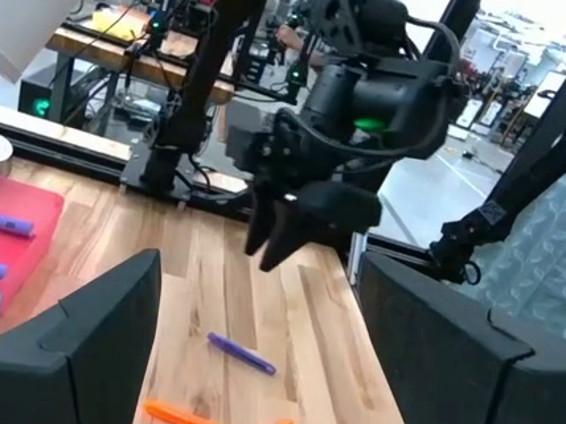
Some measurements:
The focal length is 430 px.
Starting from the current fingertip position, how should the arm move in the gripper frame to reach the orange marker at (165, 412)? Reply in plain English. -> For the tool tip to get to the orange marker at (165, 412), move it 72 mm left, 278 mm down and 219 mm forward.
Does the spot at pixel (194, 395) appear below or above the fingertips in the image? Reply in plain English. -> The spot at pixel (194, 395) appears below the fingertips in the image.
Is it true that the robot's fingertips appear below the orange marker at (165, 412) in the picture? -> No.
